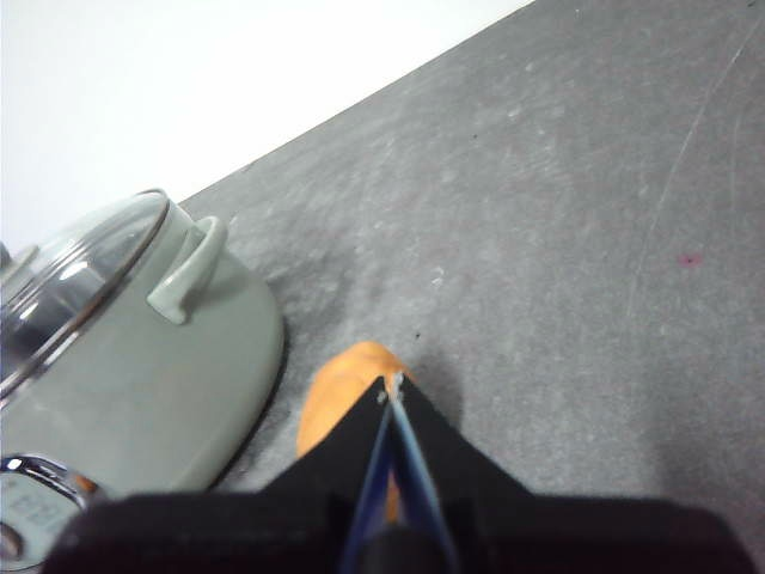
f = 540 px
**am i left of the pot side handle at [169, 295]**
no

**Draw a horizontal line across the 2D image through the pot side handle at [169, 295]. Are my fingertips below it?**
yes

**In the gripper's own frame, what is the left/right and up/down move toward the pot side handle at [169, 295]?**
4.9 inches left, 1.7 inches down

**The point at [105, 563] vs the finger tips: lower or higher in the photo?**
lower

